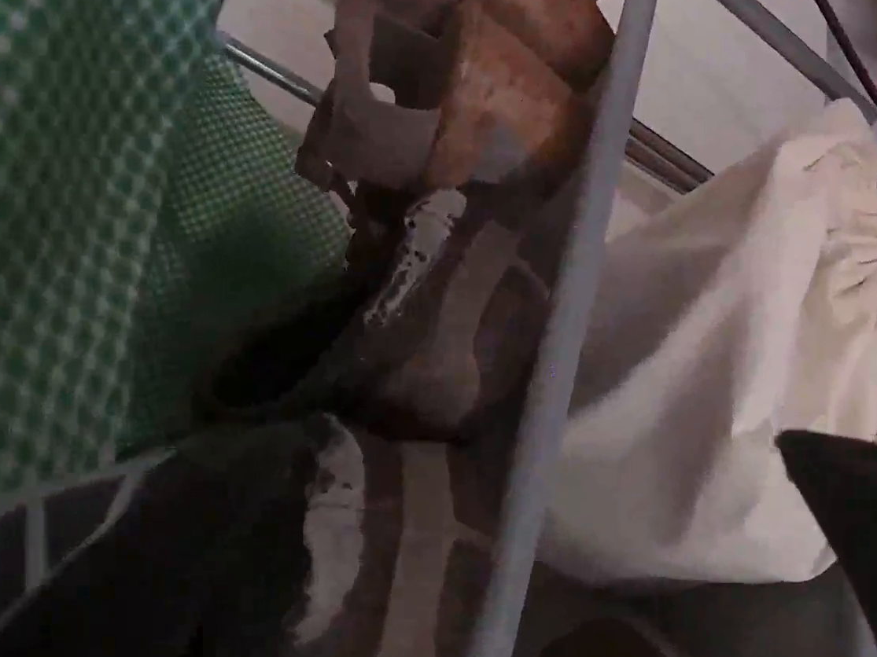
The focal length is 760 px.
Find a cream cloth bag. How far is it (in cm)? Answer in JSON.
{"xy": [756, 314], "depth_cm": 30.3}
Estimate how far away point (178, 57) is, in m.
0.172
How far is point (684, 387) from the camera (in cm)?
32.2
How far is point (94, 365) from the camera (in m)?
0.144
